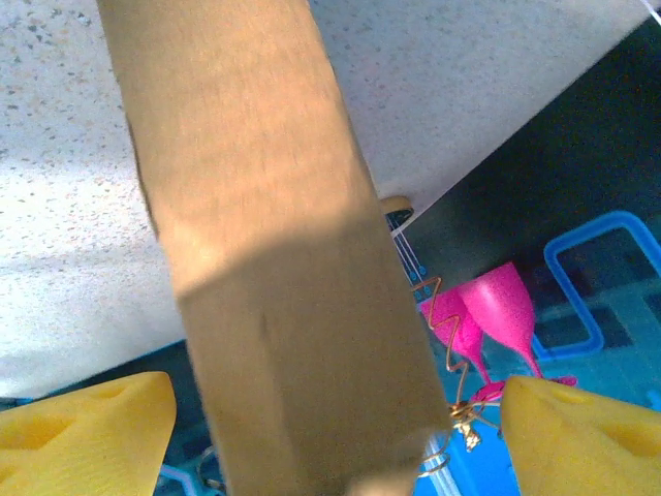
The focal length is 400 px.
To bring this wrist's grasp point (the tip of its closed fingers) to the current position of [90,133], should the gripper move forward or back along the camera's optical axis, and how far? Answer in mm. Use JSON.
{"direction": "forward", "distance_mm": 99}

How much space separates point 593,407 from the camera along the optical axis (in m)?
0.072

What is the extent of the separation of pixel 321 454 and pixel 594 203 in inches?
19.15

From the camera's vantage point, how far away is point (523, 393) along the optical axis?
83 mm

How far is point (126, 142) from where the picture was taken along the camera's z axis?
20.9 centimetres

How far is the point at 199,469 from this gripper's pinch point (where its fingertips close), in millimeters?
850

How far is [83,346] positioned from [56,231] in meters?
0.353

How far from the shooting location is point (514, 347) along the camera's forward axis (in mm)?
521

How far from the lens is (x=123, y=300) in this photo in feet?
1.431

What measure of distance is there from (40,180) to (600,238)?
1.734 feet

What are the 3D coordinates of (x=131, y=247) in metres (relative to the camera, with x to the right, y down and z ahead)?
(-0.162, 0.000, 0.327)

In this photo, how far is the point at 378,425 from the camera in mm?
84

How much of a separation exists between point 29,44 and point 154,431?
5.59 inches

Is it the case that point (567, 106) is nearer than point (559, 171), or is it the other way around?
point (567, 106)

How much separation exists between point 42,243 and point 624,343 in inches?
23.43

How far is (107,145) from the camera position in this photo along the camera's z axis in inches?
8.05

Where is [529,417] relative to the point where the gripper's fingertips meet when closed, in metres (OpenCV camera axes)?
(0.039, 0.000, -0.013)

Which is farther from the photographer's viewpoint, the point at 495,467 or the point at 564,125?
the point at 495,467

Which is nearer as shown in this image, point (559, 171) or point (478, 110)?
point (478, 110)

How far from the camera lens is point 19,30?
5.31 inches

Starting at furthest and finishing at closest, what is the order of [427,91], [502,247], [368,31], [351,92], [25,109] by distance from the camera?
[502,247]
[427,91]
[351,92]
[368,31]
[25,109]

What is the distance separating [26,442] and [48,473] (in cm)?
2.0

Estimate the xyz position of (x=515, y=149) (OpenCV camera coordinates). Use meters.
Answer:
(0.239, -0.126, 0.515)

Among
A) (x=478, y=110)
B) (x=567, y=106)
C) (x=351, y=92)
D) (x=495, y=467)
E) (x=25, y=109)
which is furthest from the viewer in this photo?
(x=495, y=467)

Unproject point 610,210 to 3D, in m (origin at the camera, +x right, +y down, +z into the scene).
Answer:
(0.310, -0.041, 0.440)

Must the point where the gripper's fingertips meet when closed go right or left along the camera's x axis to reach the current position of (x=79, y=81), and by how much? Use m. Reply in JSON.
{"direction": "left", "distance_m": 0.104}

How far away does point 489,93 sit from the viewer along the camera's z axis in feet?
1.177
